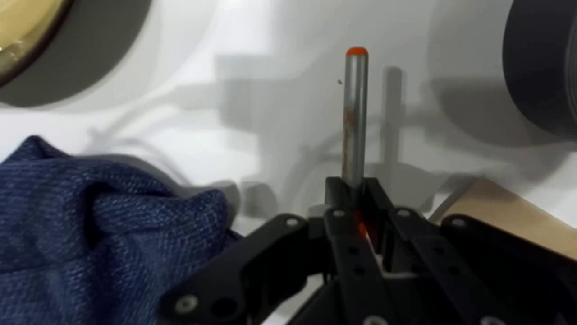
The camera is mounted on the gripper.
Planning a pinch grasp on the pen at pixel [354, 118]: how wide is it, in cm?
1.1 cm
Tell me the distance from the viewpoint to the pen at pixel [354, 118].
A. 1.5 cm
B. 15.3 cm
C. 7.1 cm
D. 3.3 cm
B
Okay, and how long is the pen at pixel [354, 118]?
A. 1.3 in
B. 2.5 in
B
